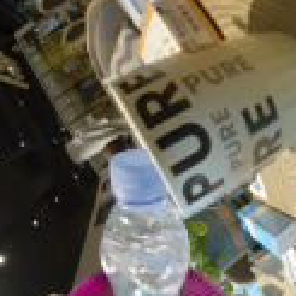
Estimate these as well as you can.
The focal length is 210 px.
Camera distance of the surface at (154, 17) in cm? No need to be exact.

Approx. 19 cm.

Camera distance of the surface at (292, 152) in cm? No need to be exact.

Approx. 17 cm.

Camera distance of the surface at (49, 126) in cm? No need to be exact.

Approx. 538 cm.

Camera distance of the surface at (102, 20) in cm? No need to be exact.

Approx. 93 cm.

